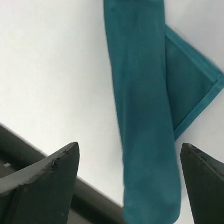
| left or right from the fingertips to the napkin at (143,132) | right |
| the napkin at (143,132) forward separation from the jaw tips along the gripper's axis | 4.7 centimetres |
